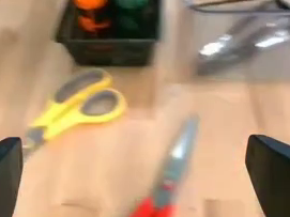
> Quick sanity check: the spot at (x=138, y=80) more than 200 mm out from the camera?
yes
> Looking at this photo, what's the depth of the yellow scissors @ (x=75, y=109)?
about 353 mm
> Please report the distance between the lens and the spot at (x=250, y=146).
about 111 mm
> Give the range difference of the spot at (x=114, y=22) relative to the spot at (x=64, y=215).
about 90 mm
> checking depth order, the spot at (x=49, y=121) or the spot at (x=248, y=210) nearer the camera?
the spot at (x=248, y=210)
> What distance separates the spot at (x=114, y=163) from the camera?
about 324 mm
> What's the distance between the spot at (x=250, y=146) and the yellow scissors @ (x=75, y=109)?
about 264 mm
